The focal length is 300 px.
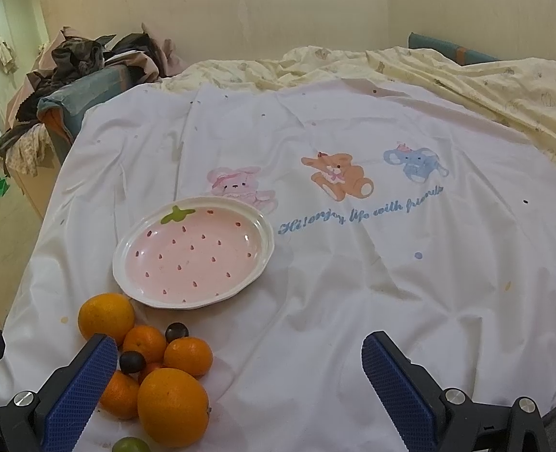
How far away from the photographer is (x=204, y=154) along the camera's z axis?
1.792 feet

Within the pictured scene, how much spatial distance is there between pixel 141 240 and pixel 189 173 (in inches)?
6.54

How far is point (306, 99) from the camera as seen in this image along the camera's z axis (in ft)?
2.484

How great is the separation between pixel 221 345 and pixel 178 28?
5.454 ft

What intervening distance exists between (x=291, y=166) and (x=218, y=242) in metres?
0.198

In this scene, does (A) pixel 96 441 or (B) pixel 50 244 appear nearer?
(A) pixel 96 441

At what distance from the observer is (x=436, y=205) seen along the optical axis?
0.390 m

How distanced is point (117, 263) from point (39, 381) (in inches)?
6.70

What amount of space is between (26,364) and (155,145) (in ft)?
1.650

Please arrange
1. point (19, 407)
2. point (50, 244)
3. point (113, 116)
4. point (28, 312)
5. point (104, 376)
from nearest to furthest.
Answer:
1. point (19, 407)
2. point (104, 376)
3. point (28, 312)
4. point (50, 244)
5. point (113, 116)

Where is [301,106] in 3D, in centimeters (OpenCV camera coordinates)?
(6.4, -30.1, 71.1)

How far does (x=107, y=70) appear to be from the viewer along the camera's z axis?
72.9 cm

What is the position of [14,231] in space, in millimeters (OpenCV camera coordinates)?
(-1528, -7, 1232)

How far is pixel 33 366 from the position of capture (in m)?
0.200

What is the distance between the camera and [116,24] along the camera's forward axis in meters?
1.196

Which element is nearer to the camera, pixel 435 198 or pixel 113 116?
pixel 435 198

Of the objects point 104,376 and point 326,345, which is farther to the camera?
point 326,345

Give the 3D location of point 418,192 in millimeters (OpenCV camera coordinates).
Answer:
(217, -55, 421)

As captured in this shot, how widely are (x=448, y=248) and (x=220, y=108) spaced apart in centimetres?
62.0

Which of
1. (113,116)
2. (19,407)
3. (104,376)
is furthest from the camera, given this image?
(113,116)

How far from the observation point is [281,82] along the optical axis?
0.964m

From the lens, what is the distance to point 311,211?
39.9cm

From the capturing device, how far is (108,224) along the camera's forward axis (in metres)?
0.394
